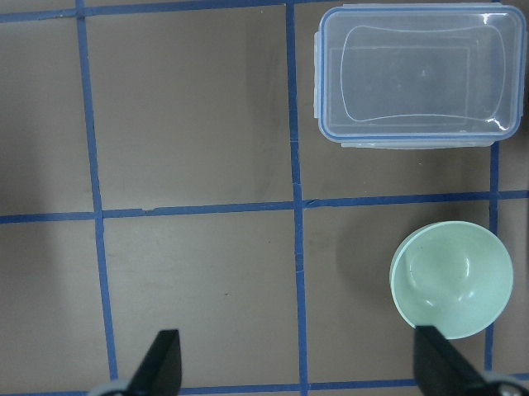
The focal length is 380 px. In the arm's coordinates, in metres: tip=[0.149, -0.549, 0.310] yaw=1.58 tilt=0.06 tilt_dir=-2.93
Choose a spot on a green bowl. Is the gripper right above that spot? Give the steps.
Green bowl: pixel (450, 272)
Going straight down, the gripper lands at: (280, 230)
Gap right in the picture ≈ 0.208 m
Gap up in the picture ≈ -0.056 m
Picture right, in the arm's axes = (cos(yaw), sin(yaw)) = (cos(1.58), sin(1.58)) = (-0.009, 1.000)
Picture up, in the arm's axes = (-sin(yaw), cos(yaw)) = (-1.000, -0.009)
Move = gap right × picture right + gap up × picture up = 0.208 × (-0.009, 1.000) + (-0.056) × (-1.000, -0.009) = (0.054, 0.209) m
New position = tip + move = (0.149, -0.549) + (0.054, 0.209) = (0.203, -0.340) m
Distance to move = √(0.054² + 0.209²) = 0.216 m
Lined up (within 0.02 m)? 0.216 ≥ 0.02, so no
